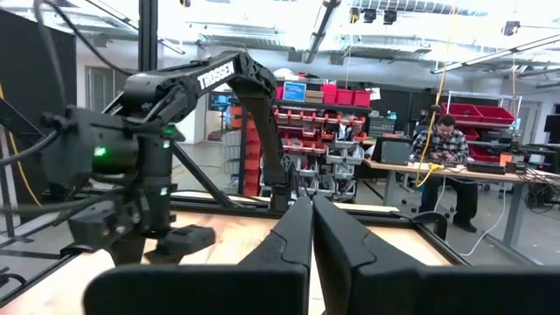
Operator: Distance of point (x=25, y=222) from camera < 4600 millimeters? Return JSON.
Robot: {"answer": true}
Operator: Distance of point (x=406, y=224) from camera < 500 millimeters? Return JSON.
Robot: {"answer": false}
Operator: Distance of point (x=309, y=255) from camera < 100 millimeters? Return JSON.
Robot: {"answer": true}
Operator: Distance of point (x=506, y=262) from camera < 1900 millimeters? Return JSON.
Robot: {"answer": false}
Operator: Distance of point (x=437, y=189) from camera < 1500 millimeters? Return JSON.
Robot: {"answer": false}
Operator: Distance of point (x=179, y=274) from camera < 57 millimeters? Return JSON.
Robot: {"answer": true}
